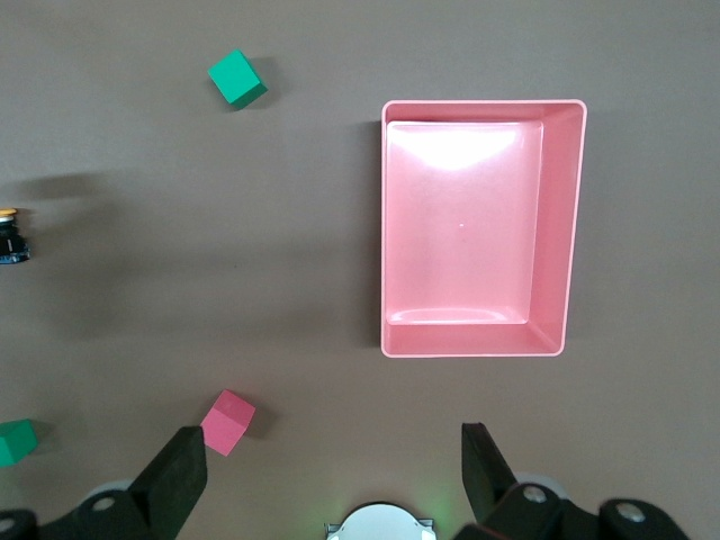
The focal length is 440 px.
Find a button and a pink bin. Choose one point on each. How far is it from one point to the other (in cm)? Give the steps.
Button: pixel (10, 236), depth ≈ 62.4 cm
Pink bin: pixel (572, 224), depth ≈ 54.4 cm
Difference across the image ≈ 77.2 cm
Depth difference = 62.4 - 54.4 = 8.0 cm
Distance = sqrt(difference across the image^2 + depth difference^2) = sqrt(77.2^2 + 8.0^2) = 77.6 cm
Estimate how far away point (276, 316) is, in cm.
67.1
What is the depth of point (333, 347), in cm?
68.1
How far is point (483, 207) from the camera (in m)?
0.629
